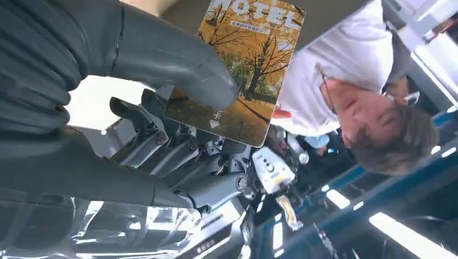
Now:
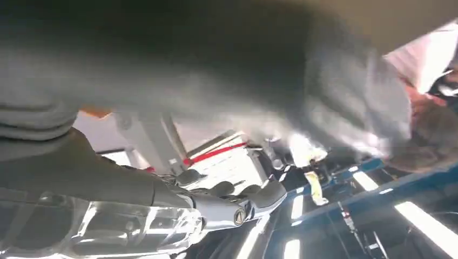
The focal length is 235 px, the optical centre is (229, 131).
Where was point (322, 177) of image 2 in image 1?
[294, 200]
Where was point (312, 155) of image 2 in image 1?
[281, 178]
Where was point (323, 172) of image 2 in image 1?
[294, 195]
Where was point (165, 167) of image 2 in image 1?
hidden
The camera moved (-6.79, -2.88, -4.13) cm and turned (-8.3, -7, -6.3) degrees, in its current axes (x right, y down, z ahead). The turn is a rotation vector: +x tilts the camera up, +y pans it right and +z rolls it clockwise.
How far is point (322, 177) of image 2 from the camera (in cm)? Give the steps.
Match in image 1: (294, 200)
Lens distortion: small
Without the rotation = (294, 200) rotated by (8.3, 7, 6.3) degrees = (317, 175)
Disparity in x = 317 − 322 = -5 px, too small to triangulate
Depth by eye ≈ 215.3 cm
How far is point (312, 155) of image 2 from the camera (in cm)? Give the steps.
Match in image 1: (281, 178)
Lens distortion: small
Without the rotation = (281, 178) rotated by (8.3, 7, 6.3) degrees = (307, 151)
Disparity in x = 307 − 312 = -5 px, too small to triangulate
Depth by eye ≈ 214.3 cm
